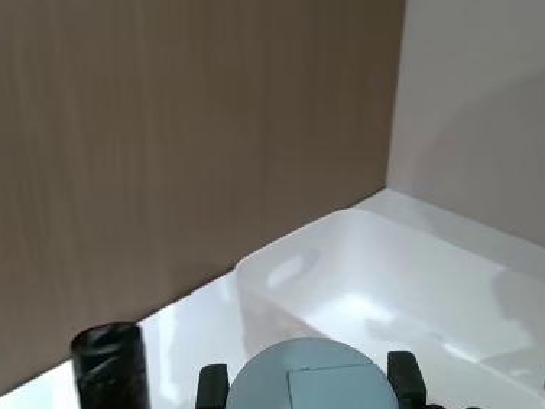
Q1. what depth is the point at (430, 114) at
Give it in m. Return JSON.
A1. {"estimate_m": 0.843}

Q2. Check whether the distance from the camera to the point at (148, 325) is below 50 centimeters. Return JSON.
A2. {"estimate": false}

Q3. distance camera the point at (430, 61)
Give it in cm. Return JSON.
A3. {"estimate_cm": 81.4}

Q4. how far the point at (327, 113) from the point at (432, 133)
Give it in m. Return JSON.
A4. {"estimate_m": 0.186}

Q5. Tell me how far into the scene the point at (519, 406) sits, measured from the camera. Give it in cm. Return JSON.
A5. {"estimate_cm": 53.4}

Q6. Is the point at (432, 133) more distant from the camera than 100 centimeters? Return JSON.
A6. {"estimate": false}

